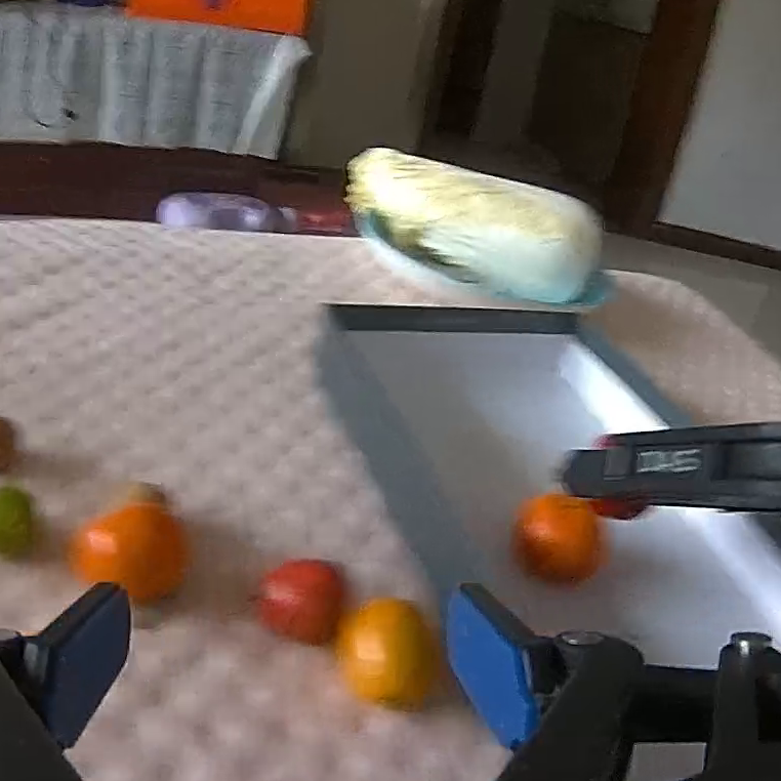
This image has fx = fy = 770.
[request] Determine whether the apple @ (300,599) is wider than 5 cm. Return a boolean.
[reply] False
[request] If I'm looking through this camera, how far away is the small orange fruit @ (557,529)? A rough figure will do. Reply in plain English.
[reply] Depth: 29 cm.
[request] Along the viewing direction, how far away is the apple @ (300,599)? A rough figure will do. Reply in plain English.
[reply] I'd estimate 25 cm.
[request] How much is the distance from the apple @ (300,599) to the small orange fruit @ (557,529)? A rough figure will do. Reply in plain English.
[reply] Just about 11 cm.
